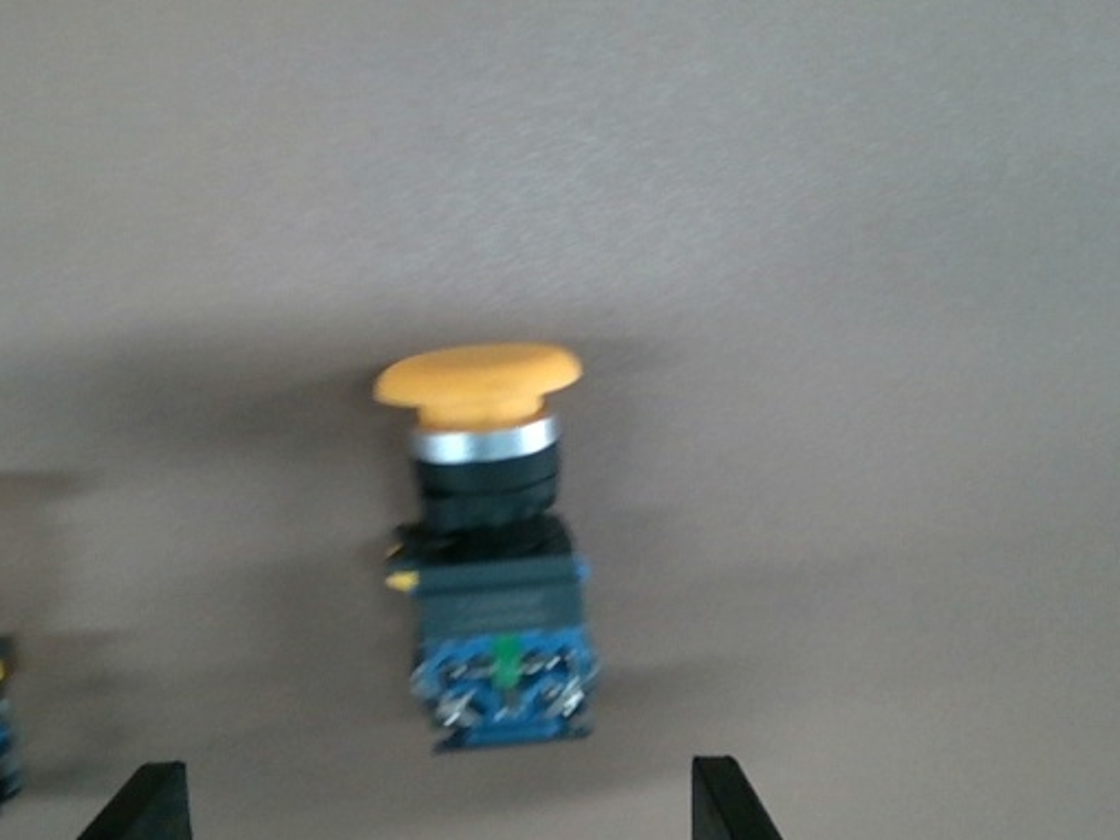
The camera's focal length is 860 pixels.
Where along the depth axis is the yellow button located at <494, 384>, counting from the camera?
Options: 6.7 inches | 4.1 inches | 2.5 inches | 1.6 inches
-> 6.7 inches
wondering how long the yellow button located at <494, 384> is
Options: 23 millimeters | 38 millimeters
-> 38 millimeters
